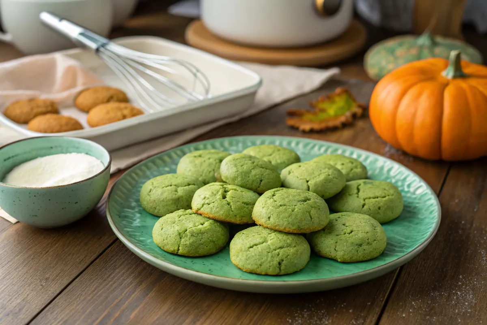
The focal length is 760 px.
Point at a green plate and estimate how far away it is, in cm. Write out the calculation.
Position in the image: (318, 267)
Opposite edges: (109, 219), (438, 226)
Size in the image = √((438 - 109)² + (226 - 219)²) = 329 px
Physical size ≈ 27.4 cm
Distance = focal length · physical size / size in the image = 760 · 27.4 / 329 = 63.3 cm
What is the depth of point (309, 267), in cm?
59.1
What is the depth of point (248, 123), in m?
0.861
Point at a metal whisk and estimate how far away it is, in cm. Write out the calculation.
Position in the image: (140, 68)
Opposite edges: (39, 16), (204, 98)
Size in the image = √((204 - 39)² + (98 - 16)²) = 184 px
Physical size ≈ 22.1 cm
Distance = focal length · physical size / size in the image = 760 · 22.1 / 184 = 91.3 cm
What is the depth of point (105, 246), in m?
0.638
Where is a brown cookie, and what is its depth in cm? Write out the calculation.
Position in the image: (53, 124)
Opposite edges: (27, 124), (82, 126)
Size in the image = √((82 - 27)² + (126 - 124)²) = 55 px
Physical size ≈ 5.7 cm
Distance = focal length · physical size / size in the image = 760 · 5.7 / 55 = 78.8 cm
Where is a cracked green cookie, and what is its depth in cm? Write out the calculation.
Position in the image: (268, 251)
Opposite edges: (229, 248), (309, 254)
Size in the image = √((309 - 229)² + (254 - 248)²) = 80 px
Physical size ≈ 6.1 cm
Distance = focal length · physical size / size in the image = 760 · 6.1 / 80 = 58.0 cm
